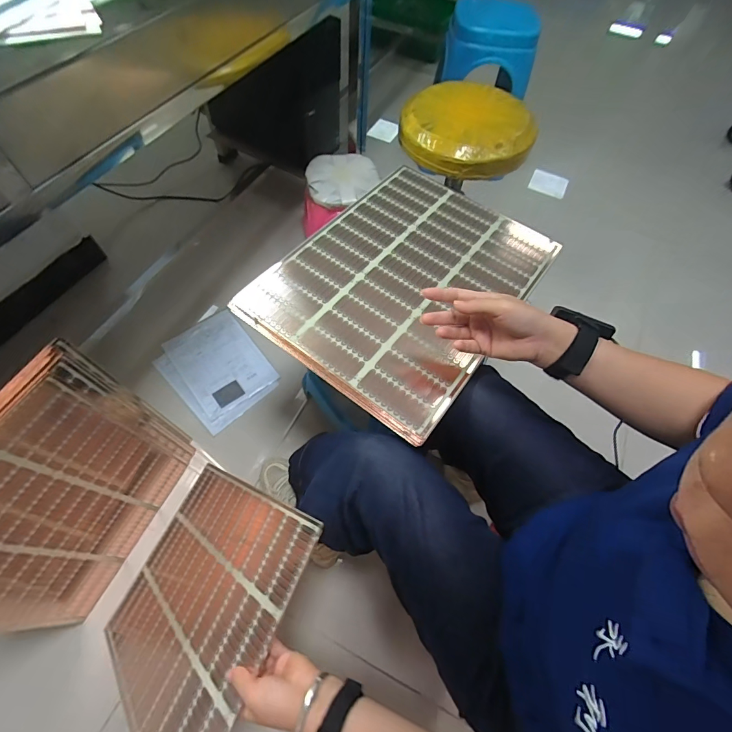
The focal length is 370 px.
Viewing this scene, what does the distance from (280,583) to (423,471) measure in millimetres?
242

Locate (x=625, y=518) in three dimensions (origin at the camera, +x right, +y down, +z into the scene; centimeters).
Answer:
(20.6, 12.1, 29.2)

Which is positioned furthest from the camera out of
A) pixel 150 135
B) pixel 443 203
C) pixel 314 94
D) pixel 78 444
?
pixel 314 94

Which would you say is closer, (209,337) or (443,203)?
(443,203)

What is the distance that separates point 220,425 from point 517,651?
775 millimetres

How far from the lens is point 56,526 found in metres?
0.726

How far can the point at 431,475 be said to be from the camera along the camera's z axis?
47.4cm

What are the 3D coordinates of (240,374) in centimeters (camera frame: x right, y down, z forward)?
(-34.6, 2.4, 100.8)

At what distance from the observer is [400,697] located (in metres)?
0.699

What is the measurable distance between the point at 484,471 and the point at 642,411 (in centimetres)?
21.2

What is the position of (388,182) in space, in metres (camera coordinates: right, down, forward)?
(0.044, -0.351, 0.701)

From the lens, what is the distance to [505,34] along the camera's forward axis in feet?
3.849

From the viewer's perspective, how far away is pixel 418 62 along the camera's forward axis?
1.921 m

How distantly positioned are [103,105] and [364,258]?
0.618 m

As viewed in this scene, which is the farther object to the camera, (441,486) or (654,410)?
(441,486)

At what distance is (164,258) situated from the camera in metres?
1.494

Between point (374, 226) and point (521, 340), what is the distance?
0.345 meters

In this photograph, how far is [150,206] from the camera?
1302 mm

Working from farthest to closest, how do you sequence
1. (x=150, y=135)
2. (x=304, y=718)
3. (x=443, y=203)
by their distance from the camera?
(x=150, y=135)
(x=443, y=203)
(x=304, y=718)

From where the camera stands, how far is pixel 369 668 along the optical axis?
2.369 feet

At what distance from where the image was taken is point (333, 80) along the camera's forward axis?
1092 mm

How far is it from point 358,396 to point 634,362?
0.321m

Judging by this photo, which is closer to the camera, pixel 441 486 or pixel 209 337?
pixel 441 486
